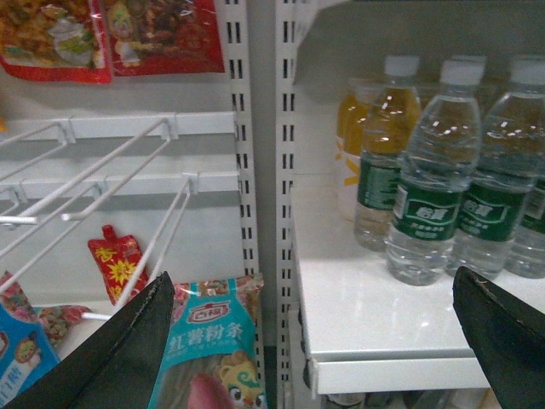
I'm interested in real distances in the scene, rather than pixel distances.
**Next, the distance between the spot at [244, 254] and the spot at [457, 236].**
They're about 40.6 centimetres apart.

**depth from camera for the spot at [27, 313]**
The spot at [27, 313] sits about 43.1 centimetres away.

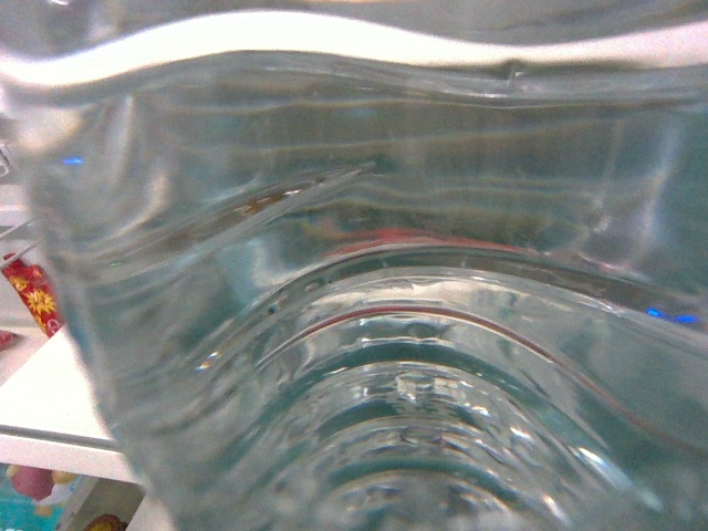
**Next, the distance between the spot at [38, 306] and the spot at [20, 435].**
They're about 50.2 centimetres apart.

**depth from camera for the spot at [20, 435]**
The spot at [20, 435] sits about 37.2 centimetres away.

